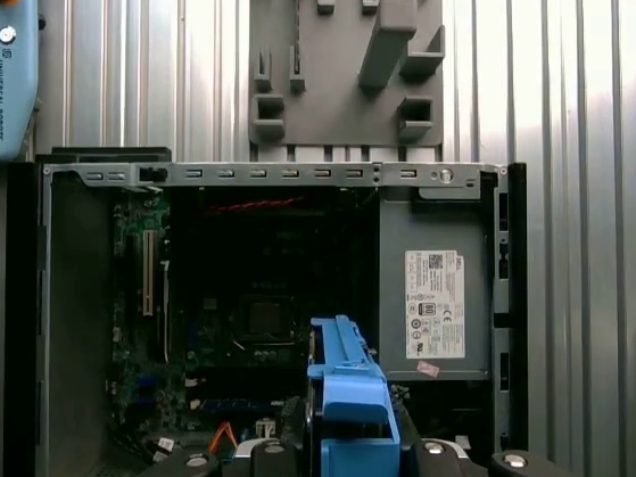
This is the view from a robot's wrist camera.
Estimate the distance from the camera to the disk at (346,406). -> 0.123m.
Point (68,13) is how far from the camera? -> 0.482m.
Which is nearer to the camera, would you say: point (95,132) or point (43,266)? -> Point (43,266).
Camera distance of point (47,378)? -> 0.307m.
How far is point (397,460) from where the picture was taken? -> 0.120m.
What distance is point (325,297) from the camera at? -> 0.462m.
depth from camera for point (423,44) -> 0.479m.
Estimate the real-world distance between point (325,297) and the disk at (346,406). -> 0.340m.
